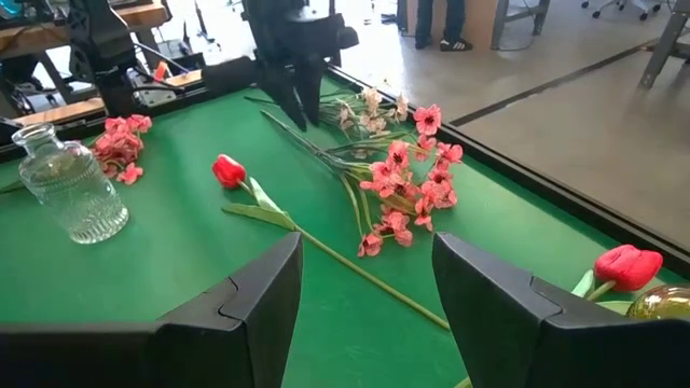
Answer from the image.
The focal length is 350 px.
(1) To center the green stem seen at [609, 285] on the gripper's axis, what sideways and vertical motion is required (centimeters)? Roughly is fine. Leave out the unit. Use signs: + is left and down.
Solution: (-21, 12)
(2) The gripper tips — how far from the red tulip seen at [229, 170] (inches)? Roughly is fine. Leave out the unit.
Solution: 14
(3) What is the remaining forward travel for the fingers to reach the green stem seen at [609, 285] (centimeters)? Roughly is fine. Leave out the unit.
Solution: 14
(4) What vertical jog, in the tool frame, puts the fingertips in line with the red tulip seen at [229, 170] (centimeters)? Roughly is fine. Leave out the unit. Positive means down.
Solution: 7
